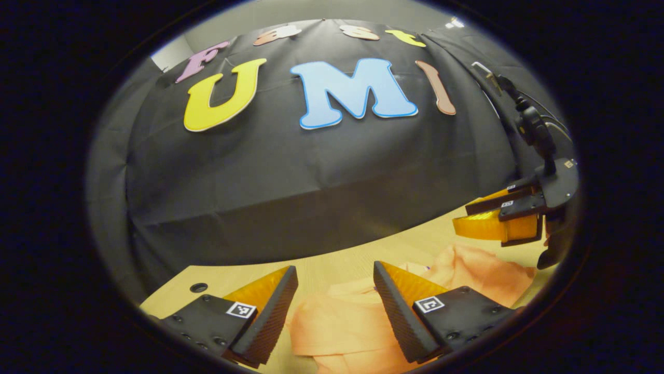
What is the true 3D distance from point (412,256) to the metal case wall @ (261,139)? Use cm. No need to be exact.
not in frame
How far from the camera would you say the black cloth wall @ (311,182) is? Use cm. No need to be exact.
43 cm
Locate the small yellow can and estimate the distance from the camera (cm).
no small yellow can in view
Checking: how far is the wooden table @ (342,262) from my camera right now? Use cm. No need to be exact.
34 cm
